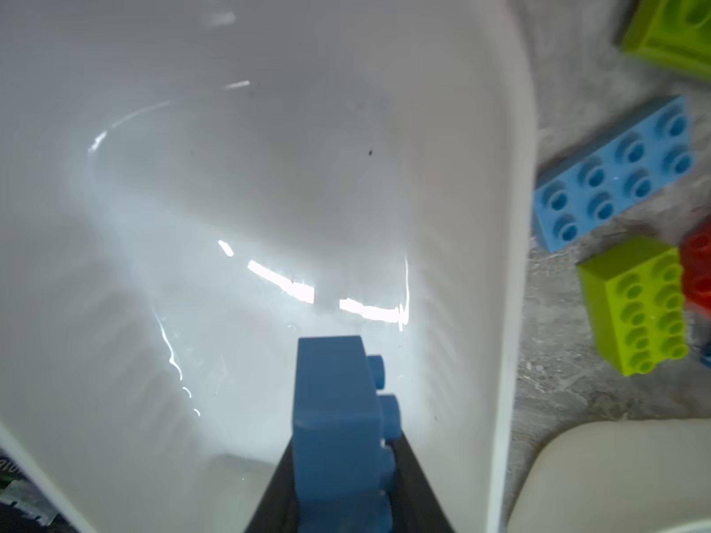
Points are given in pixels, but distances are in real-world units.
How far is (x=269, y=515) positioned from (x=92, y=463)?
10.4 centimetres

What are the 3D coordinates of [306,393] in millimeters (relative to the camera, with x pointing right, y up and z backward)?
(-11, -27, -66)

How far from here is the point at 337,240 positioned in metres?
0.136

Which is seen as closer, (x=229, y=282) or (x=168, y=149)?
(x=168, y=149)

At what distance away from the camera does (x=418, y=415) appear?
0.179 meters

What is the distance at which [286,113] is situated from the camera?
115 mm

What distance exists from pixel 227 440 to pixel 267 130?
172 mm

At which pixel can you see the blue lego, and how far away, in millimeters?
[339, 424], 61 millimeters

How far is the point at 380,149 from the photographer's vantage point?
122 millimetres

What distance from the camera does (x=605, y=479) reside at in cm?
16.3

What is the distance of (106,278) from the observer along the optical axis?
126 mm

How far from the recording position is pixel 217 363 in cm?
16.0

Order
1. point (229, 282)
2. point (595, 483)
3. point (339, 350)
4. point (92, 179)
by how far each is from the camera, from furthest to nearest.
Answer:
point (595, 483)
point (229, 282)
point (92, 179)
point (339, 350)

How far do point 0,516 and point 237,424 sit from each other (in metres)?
0.131

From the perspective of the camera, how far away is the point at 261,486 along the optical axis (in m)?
0.184

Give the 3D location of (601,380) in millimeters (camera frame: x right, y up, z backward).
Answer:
(155, -68, -193)

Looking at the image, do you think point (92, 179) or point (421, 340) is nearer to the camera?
point (92, 179)

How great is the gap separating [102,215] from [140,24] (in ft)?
0.222
